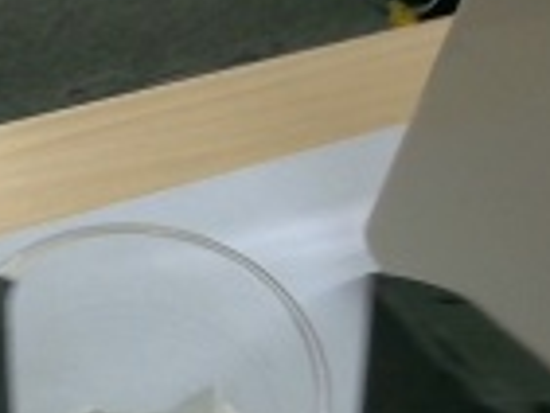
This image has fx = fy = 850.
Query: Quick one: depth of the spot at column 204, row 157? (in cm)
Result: 34.7 cm
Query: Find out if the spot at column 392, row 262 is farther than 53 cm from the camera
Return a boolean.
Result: false
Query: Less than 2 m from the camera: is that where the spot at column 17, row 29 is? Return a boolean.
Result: true
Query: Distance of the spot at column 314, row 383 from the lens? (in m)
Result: 0.160 m
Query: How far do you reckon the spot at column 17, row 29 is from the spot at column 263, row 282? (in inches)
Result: 52.2 in
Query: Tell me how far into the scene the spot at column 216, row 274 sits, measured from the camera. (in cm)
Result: 17.3 cm
